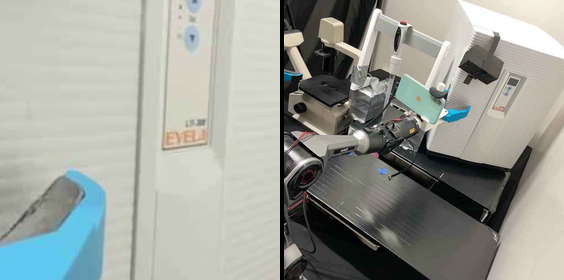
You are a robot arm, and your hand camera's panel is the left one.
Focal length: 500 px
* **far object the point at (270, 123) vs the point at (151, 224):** the point at (270, 123)
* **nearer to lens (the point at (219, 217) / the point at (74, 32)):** the point at (74, 32)
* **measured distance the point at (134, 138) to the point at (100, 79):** 2.1 cm
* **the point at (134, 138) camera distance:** 14.4 cm
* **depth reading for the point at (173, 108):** 15.1 cm
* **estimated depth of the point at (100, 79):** 13.4 cm
